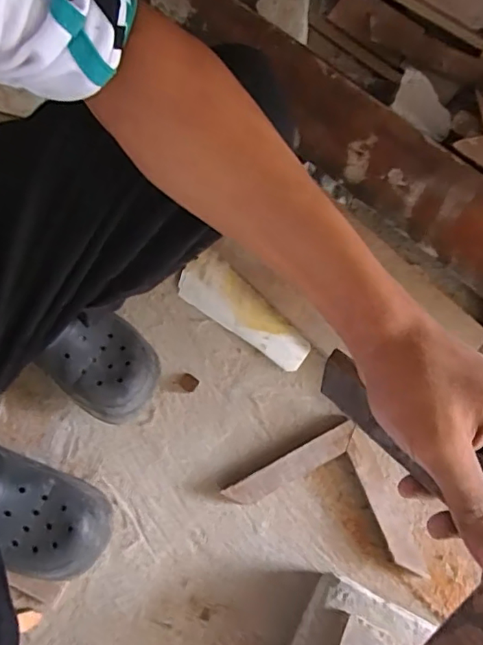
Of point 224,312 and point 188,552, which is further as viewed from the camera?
point 224,312

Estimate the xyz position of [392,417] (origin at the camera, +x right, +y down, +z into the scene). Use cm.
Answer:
(7.1, 4.5, 25.2)

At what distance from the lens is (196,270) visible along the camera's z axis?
744mm

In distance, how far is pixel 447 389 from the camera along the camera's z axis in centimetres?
24.5

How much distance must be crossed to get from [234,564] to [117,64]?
1.879 feet

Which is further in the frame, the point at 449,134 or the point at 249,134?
the point at 449,134

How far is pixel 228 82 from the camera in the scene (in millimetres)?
303

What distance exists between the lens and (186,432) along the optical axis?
69.7 centimetres

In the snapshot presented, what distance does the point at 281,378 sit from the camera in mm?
715

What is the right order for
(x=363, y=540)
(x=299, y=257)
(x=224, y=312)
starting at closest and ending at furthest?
1. (x=299, y=257)
2. (x=363, y=540)
3. (x=224, y=312)

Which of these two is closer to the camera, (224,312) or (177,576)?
(177,576)

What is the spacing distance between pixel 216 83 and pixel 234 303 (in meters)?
0.448

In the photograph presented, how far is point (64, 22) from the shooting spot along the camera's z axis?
25.4 centimetres

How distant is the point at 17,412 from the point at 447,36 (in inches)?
32.19

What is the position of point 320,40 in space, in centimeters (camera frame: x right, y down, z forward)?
(12.6, -44.9, 83.8)

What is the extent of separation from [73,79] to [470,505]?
0.286 m

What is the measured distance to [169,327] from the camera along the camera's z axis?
2.395 feet

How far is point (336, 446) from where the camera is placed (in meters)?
0.670

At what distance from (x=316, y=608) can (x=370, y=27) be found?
802 mm

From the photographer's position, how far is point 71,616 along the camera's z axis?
63.9 centimetres

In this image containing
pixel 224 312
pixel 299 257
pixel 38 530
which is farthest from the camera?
pixel 224 312

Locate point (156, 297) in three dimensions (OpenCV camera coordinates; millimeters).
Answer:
(-118, -35, 736)

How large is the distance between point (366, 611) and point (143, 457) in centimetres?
31.4
